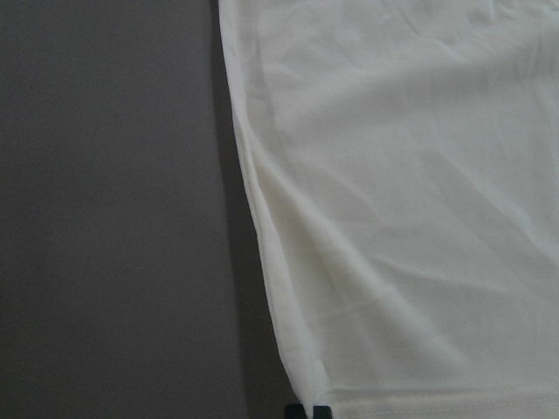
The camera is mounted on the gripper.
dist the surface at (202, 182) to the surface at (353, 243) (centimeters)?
The distance is about 7.8 cm.
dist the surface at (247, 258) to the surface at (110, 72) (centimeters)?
The distance is about 11.5 cm.
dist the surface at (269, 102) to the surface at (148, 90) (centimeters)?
The distance is about 6.0 cm.
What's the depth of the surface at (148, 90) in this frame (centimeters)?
Depth: 20.1 cm.
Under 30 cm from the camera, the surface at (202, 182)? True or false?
true
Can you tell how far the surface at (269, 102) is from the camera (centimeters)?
The surface at (269, 102) sits about 20.5 cm away.
